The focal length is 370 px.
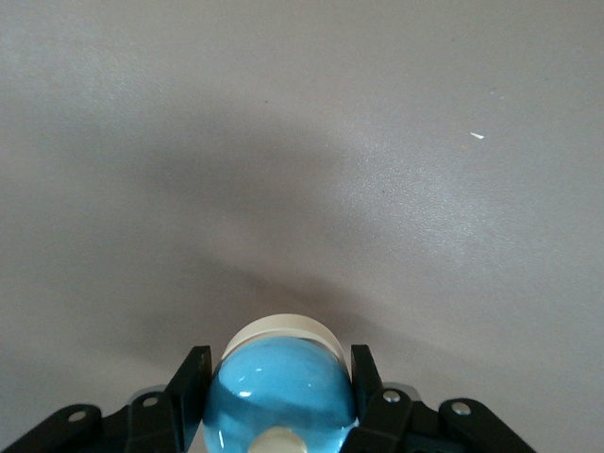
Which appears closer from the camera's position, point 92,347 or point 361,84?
point 361,84

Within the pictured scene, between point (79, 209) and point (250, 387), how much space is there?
13.3 cm

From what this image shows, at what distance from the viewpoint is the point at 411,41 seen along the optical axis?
171mm

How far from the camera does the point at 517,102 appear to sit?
0.17 metres

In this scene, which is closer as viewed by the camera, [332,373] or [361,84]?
[332,373]

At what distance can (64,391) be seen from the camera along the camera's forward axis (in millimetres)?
200

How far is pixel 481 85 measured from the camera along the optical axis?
172 mm

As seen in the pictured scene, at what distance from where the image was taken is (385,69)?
173 millimetres

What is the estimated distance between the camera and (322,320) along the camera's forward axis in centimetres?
18.8

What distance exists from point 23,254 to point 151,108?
0.10 meters

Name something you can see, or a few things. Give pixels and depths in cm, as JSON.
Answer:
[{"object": "round glossy blue bell", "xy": [278, 397], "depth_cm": 12.3}]

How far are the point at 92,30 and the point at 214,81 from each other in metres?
0.07

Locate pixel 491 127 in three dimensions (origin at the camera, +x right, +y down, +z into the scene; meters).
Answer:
(0.089, -0.048, 0.174)

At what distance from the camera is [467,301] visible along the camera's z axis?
18.4cm

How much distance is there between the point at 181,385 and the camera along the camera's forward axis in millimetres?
124

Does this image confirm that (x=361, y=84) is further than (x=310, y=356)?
Yes

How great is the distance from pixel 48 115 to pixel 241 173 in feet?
0.34

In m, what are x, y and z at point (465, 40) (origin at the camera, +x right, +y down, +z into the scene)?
(0.076, -0.088, 0.170)
